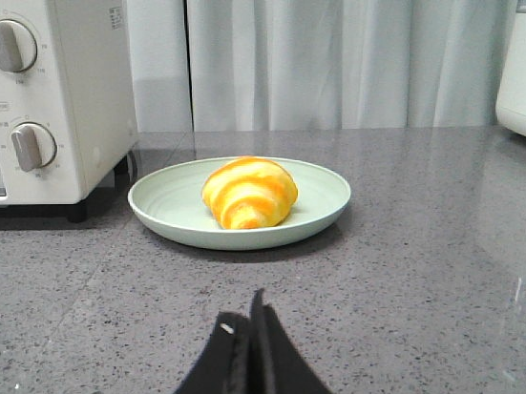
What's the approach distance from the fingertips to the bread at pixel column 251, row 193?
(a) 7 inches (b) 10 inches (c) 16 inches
(b)

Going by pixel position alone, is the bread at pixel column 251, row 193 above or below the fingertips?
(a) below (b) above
(b)

